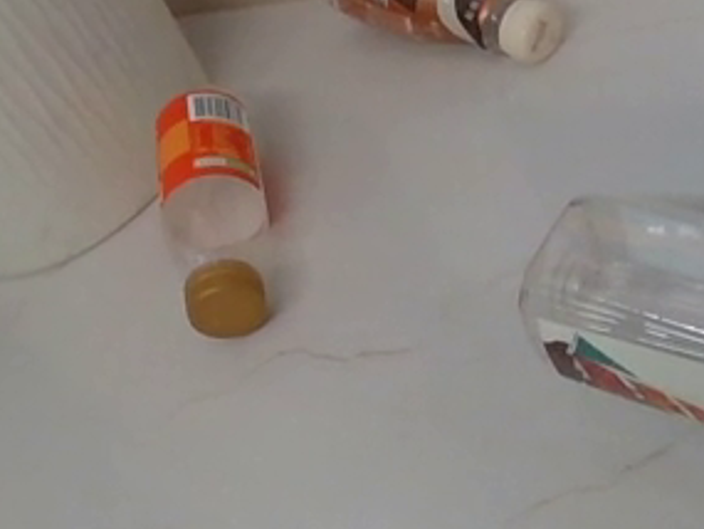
At what distance from the camera does the point at [228, 243] appear?
Answer: ~0.51 metres
Work out whether the point at [292, 154] or the point at [547, 461] is the more distant one.
Answer: the point at [292, 154]
Depth to the point at [453, 443], please.
Answer: ~0.40 metres
I need to know which is nearer the camera, the point at [608, 154] or the point at [72, 287].
Answer: the point at [608, 154]
From where this photo was taken, how far away is the point at [349, 223]?
Answer: ~0.52 metres
